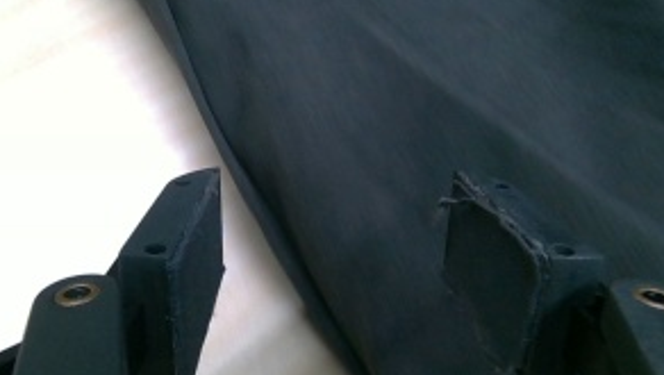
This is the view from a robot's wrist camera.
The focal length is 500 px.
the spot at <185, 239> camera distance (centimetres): 7.6
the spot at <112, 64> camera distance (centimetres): 17.2
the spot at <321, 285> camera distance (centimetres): 12.8
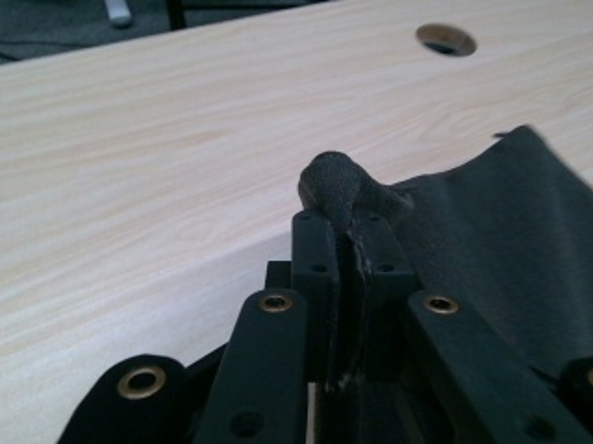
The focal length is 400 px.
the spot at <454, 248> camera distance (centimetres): 20.5
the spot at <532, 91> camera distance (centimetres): 29.0
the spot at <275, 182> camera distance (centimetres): 22.2
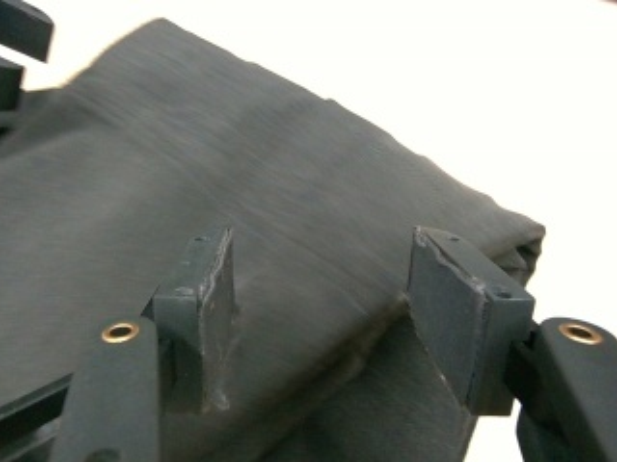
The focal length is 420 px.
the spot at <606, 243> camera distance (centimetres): 20.7
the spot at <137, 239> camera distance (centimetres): 15.9
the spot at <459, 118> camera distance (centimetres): 26.1
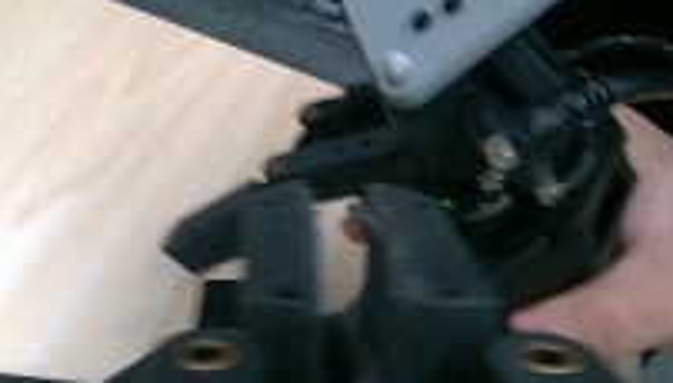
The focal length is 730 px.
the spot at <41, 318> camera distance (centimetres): 25.9
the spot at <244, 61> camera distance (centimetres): 36.7
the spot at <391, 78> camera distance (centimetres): 16.5
